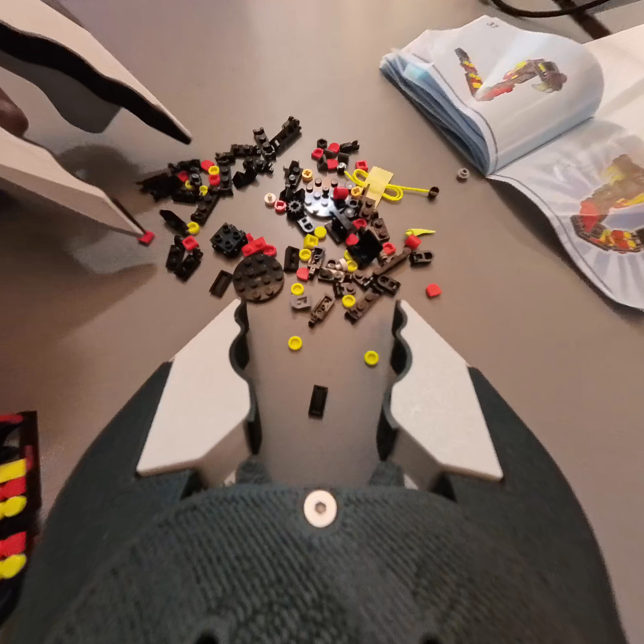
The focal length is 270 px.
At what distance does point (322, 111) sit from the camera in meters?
0.213

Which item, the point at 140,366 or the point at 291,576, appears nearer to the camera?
the point at 291,576

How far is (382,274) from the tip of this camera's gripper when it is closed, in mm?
44

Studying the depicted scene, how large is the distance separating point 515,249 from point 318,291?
0.133 metres

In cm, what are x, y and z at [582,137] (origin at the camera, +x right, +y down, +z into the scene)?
(18.8, -13.4, 19.6)

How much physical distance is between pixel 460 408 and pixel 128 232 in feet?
0.615

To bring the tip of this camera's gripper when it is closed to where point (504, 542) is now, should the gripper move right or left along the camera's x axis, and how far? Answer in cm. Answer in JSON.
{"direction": "right", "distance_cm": 3.1}

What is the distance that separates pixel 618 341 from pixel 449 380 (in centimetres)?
15.8

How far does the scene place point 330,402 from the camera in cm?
15.1

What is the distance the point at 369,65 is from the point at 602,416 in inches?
11.88

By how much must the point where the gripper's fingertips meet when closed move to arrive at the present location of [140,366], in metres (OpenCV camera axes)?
(-0.105, 0.040, 0.003)

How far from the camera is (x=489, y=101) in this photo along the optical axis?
0.186m

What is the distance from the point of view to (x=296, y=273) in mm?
174

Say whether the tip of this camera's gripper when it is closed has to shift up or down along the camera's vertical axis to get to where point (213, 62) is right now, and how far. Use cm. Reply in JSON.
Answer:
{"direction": "up", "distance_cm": 20.5}

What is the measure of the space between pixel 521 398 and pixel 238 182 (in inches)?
8.81

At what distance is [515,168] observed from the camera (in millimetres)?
190

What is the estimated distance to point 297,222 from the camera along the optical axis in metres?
0.184

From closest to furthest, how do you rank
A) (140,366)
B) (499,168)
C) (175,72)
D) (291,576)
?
(291,576) < (140,366) < (499,168) < (175,72)

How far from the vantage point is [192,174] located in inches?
7.37

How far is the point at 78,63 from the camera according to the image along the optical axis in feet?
0.470

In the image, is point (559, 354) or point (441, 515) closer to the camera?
point (441, 515)

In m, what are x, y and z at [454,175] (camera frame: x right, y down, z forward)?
(0.097, -0.106, 0.196)

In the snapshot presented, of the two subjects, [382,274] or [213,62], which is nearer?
[382,274]

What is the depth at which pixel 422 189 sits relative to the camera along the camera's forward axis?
192 millimetres

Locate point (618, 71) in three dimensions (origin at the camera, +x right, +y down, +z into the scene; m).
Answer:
(0.243, -0.205, 0.221)

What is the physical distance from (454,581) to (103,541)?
0.198ft

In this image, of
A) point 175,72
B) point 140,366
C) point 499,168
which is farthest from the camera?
point 175,72
